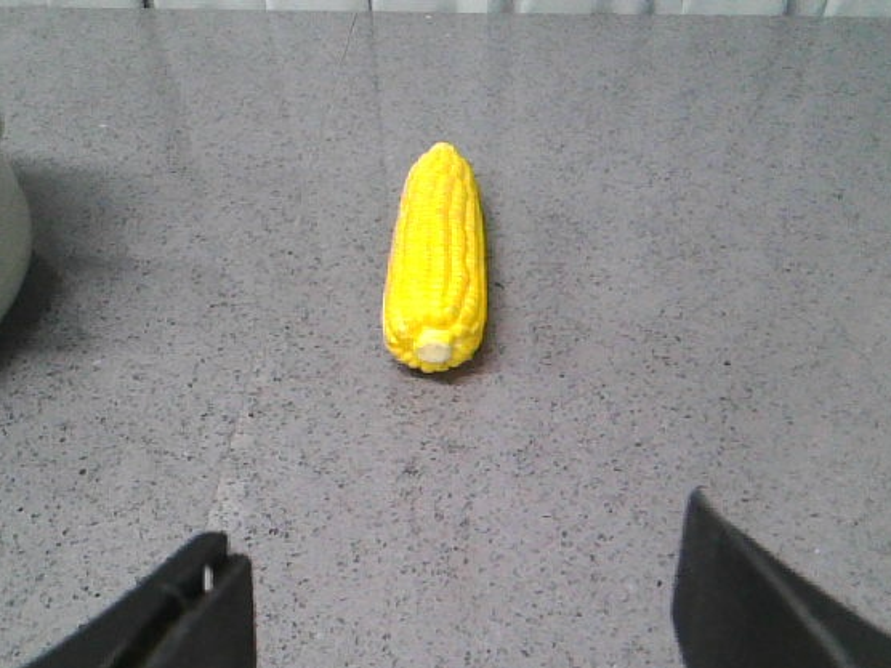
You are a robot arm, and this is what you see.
> How far off is the yellow corn at pixel (436, 287) from whoever took this picture in m?
0.37
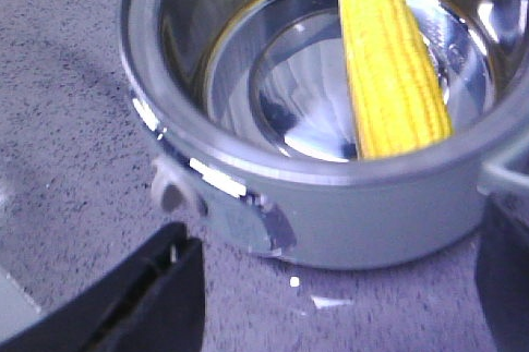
> How far off is the yellow corn at pixel (400, 116) from whoever took this picture in m?
0.27
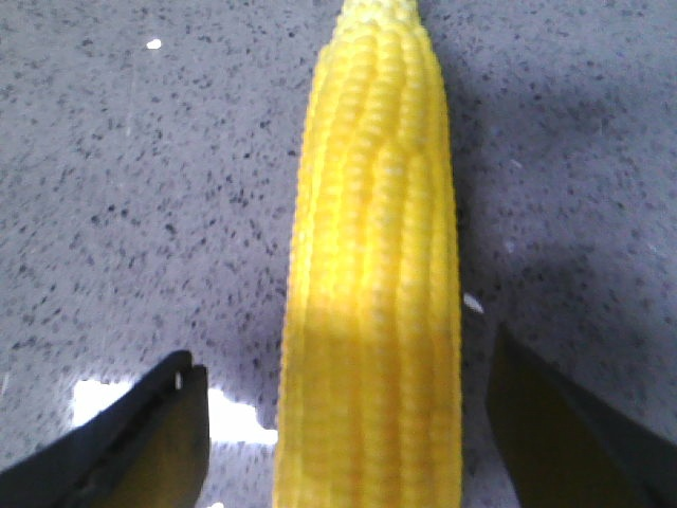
> How far off is the corn at pixel (370, 415) from whoever took this picture in m?
0.13
